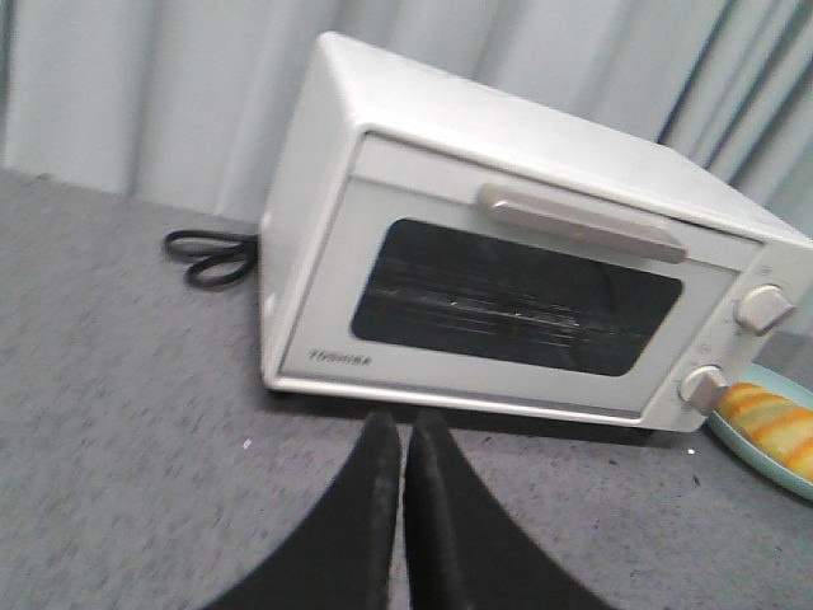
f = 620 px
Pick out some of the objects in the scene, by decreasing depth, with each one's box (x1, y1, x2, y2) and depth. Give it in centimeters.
green plate: [708, 365, 813, 502], 67.8 cm
bread loaf: [718, 383, 813, 482], 55.6 cm
black power cord: [163, 230, 259, 290], 52.5 cm

